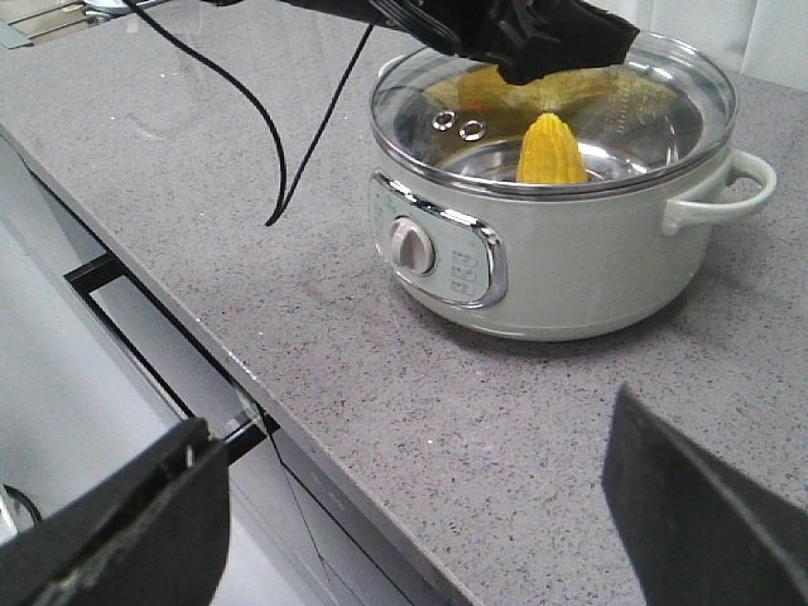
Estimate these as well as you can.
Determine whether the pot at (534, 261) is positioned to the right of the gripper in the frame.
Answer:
yes
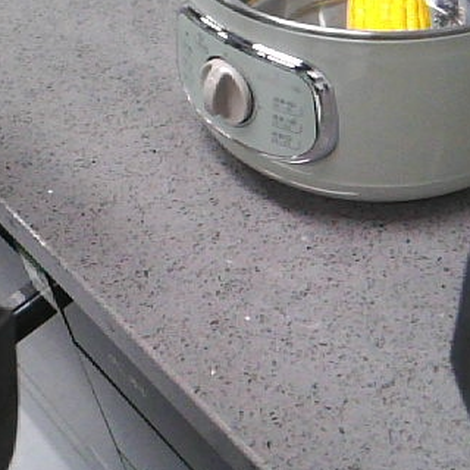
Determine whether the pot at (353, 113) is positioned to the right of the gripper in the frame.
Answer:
yes
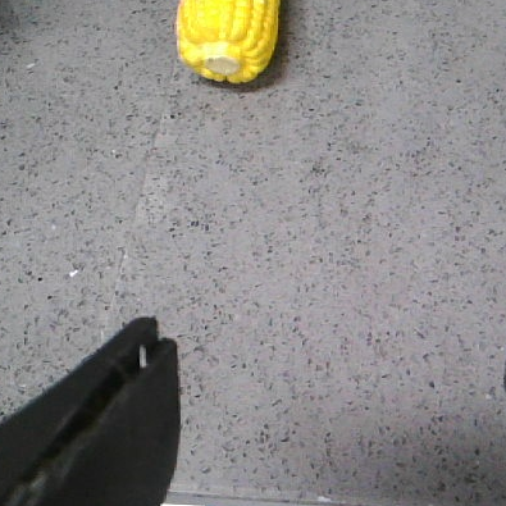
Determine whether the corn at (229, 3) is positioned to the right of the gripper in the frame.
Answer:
no
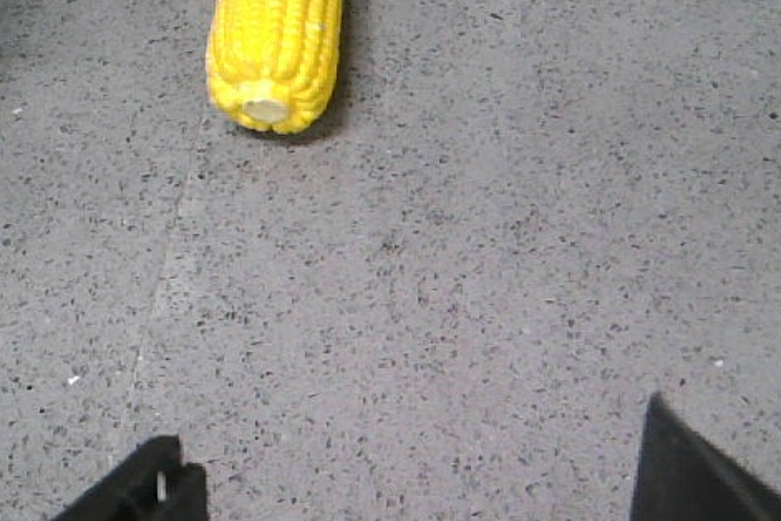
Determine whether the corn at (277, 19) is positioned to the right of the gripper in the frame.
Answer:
no
